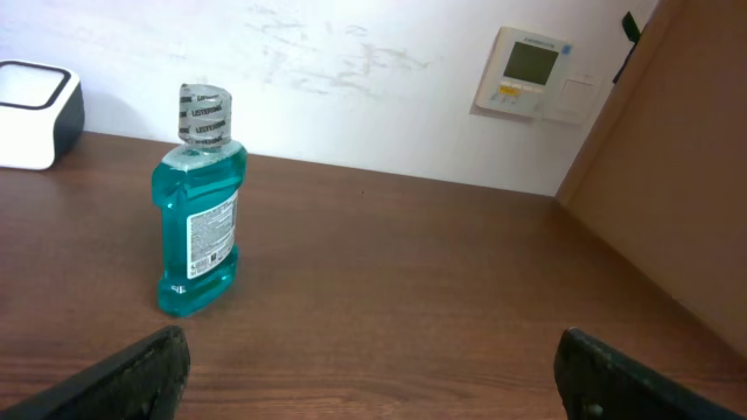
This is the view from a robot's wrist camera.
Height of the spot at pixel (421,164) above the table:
2.3 cm.
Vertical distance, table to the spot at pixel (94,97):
5.1 cm.
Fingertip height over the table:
17.4 cm.
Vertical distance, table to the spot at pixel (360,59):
17.3 cm.
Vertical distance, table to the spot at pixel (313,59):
15.9 cm.
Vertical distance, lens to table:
24.8 cm.
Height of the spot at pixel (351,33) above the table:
20.5 cm.
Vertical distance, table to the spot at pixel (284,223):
0.0 cm.
